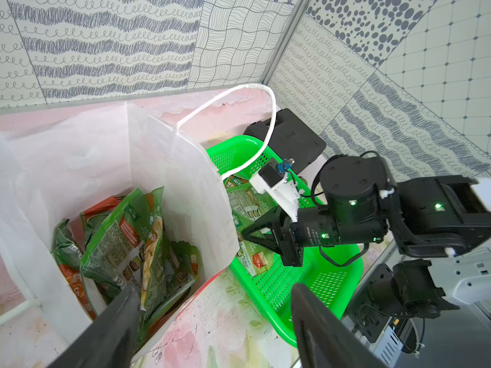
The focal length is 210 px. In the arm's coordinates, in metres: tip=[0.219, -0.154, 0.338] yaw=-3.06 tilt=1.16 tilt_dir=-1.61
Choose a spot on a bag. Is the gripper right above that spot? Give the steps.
Bag: pixel (77, 149)
Going straight down, the gripper lands at: (165, 338)
Error right in the picture: about -0.136 m
Error up in the picture: about 0.152 m
Picture right, in the arm's axes = (cos(yaw), sin(yaw)) = (cos(-3.06), sin(-3.06)) = (-0.997, -0.082)
Picture up, in the arm's axes = (-sin(yaw), cos(yaw)) = (0.082, -0.997)
Move = error right * picture right + error up * picture up = -0.136 * (-0.997, -0.082) + 0.152 * (0.082, -0.997) = (0.148, -0.140) m
Target = tip + move = (0.219, -0.154) + (0.148, -0.140) = (0.367, -0.294) m
Distance to move = sqrt(0.148^2 + (-0.140)^2) = 0.204 m
Lined up (within 0.02 m)? 0.204 >= 0.02, so no
